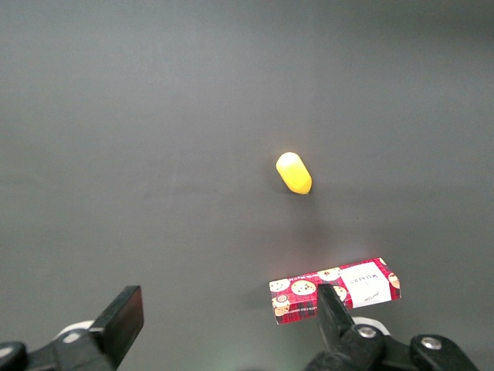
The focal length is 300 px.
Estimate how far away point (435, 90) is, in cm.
55.0
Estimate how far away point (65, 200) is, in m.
0.590
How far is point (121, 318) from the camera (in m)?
0.118
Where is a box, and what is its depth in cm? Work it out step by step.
Location: (363, 284)
Edges: (272, 303), (396, 276)
Size in pixels = √((396 − 272)² + (303 − 276)²) = 127 px
Physical size ≈ 25.3 cm
Distance from the camera = focal length × physical size / size in pixels = 300 × 25.3 / 127 = 59.8 cm
